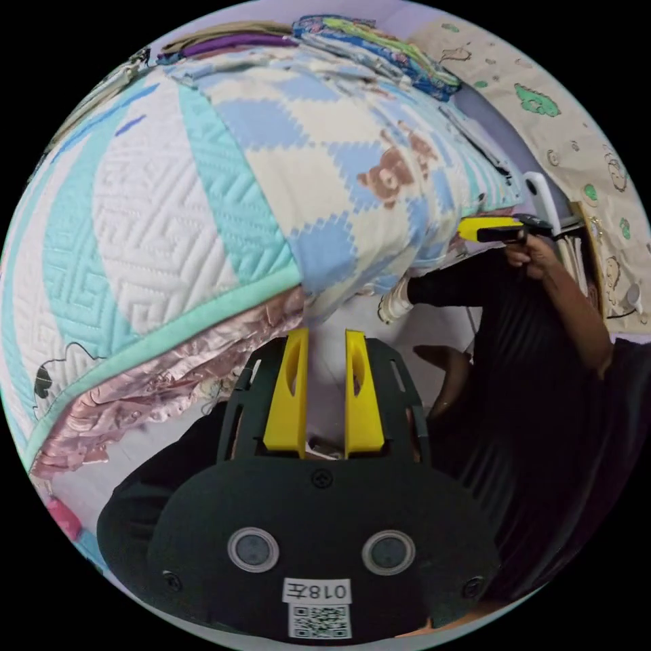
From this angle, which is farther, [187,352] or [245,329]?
[245,329]

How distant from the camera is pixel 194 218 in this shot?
0.244ft

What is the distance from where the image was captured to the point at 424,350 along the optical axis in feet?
1.170

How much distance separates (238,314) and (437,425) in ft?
0.841

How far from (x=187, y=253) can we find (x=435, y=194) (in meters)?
0.245

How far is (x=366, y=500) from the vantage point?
40mm

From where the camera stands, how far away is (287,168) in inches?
3.59

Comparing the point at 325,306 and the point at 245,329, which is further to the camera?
the point at 325,306

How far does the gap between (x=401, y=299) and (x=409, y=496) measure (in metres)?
0.593

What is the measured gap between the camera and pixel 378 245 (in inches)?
6.00

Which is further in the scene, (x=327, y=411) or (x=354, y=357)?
(x=327, y=411)

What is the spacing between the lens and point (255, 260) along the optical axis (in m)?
0.103

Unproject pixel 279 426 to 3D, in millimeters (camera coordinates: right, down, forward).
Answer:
(-19, 36, 66)

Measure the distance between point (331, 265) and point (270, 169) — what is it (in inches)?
3.09

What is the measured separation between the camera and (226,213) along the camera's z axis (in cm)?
8.3

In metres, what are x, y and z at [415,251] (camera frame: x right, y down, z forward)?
(0.100, -0.094, 0.197)

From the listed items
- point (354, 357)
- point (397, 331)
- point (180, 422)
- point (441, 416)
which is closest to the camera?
point (354, 357)

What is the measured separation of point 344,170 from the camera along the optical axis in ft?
0.361

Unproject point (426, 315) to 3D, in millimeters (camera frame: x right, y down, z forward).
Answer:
(411, -69, 745)

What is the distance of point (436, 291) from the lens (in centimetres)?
45.4

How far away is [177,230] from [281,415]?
0.341 ft

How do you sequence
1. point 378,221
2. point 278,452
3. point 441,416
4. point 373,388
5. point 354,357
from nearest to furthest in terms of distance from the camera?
point 278,452 < point 373,388 < point 354,357 < point 378,221 < point 441,416

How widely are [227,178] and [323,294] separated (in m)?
0.118
